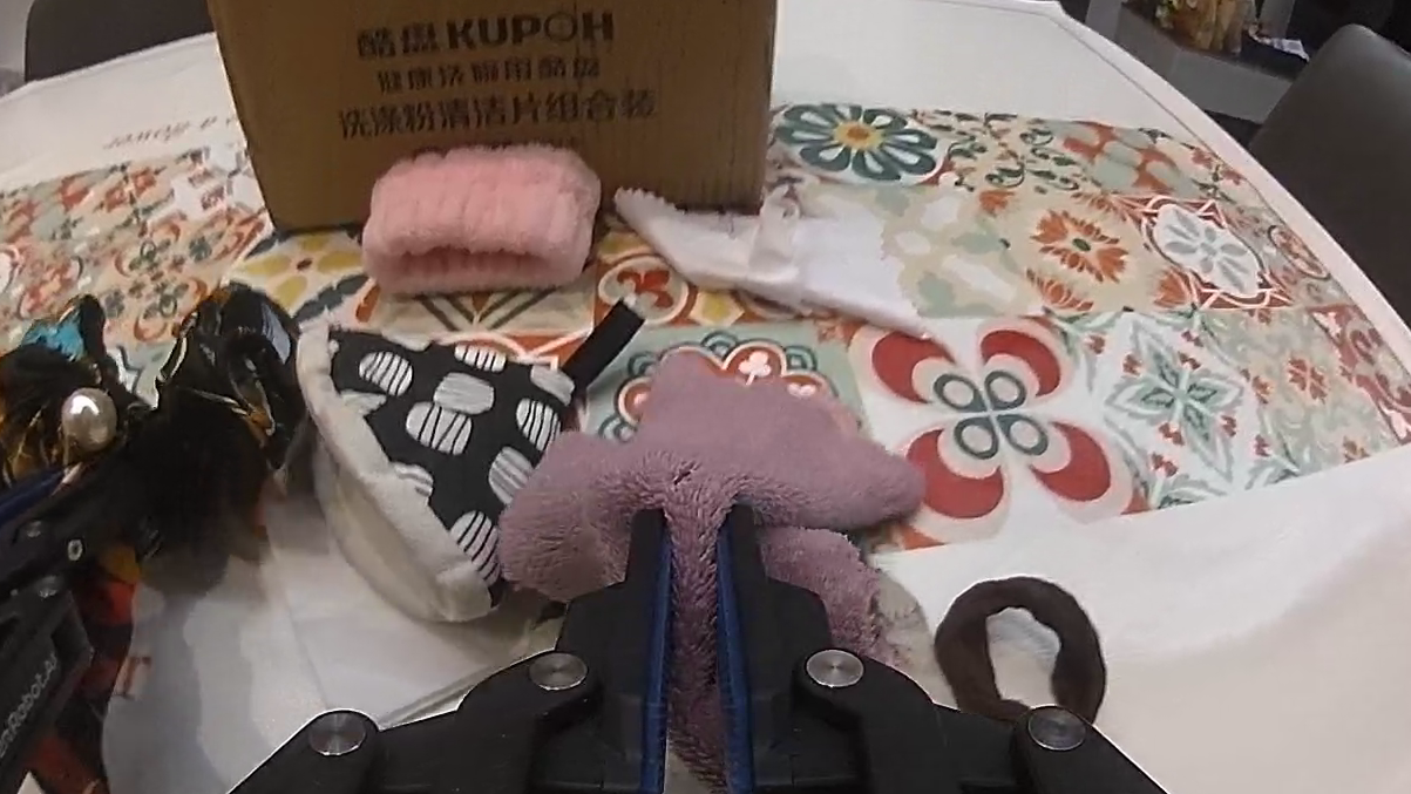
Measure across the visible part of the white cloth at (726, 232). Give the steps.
Actual size ≈ 12.0 cm
Endpoints: (615, 209), (898, 268)
Size in pixels = √((898 - 615)² + (268 - 209)²) = 289 px
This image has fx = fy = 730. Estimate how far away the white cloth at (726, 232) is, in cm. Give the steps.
Depth = focal length × actual size / size in pixels = 730 × 12.0 / 289 = 30.3 cm
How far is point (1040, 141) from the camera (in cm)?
39.2
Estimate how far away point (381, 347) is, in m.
0.206
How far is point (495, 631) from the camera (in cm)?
17.4
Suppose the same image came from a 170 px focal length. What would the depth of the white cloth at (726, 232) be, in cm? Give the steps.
Depth = focal length × actual size / size in pixels = 170 × 12.0 / 289 = 7.1 cm
